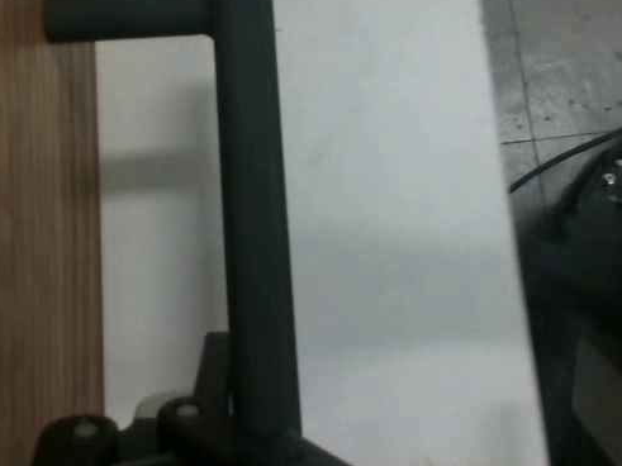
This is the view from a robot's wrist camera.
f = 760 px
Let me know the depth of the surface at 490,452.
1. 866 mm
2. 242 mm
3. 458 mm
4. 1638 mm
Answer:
2. 242 mm
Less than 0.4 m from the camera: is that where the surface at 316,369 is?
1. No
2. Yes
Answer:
2. Yes
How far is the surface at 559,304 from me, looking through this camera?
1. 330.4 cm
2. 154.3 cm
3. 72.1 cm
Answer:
3. 72.1 cm
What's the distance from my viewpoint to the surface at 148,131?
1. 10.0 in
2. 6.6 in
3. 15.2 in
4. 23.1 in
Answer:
1. 10.0 in
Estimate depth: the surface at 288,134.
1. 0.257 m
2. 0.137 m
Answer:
1. 0.257 m
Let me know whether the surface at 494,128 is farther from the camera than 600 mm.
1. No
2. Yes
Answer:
1. No
